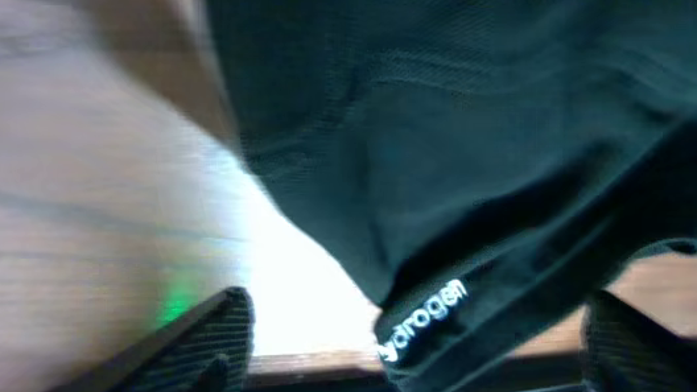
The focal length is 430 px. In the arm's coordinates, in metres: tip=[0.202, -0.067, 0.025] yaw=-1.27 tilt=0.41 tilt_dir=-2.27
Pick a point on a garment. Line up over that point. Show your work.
Garment: pixel (531, 91)
Going straight down, the gripper lands at: (381, 196)
Gap right in the picture: about 0.037 m
Gap up in the picture: about 0.029 m
Picture right, in the arm's axes = (cos(yaw), sin(yaw)) = (cos(-1.27), sin(-1.27)) = (0.296, -0.955)
Picture up, in the arm's axes = (-sin(yaw), cos(yaw)) = (0.955, 0.296)
Move = gap right * picture right + gap up * picture up = 0.037 * (0.296, -0.955) + 0.029 * (0.955, 0.296) = (0.039, -0.027) m
Target = tip + move = (0.202, -0.067) + (0.039, -0.027) = (0.241, -0.094) m
Distance to move = sqrt(0.039^2 + (-0.027)^2) = 0.047 m
Lined up already (within 0.02 m)? 0.047 >= 0.02, so no
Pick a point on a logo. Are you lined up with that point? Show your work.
Logo: pixel (445, 298)
Going straight down, the gripper lands at: (381, 196)
Gap right in the picture: about 0.020 m
Gap up in the picture: about -0.054 m
Picture right, in the arm's axes = (cos(yaw), sin(yaw)) = (cos(-1.27), sin(-1.27)) = (0.296, -0.955)
Picture up, in the arm's axes = (-sin(yaw), cos(yaw)) = (0.955, 0.296)
Move = gap right * picture right + gap up * picture up = 0.020 * (0.296, -0.955) + (-0.054) * (0.955, 0.296) = (-0.046, -0.035) m
Target = tip + move = (0.202, -0.067) + (-0.046, -0.035) = (0.156, -0.102) m
Distance to move = sqrt((-0.046)^2 + (-0.035)^2) = 0.058 m
Lined up (within 0.02 m)? 0.058 >= 0.02, so no
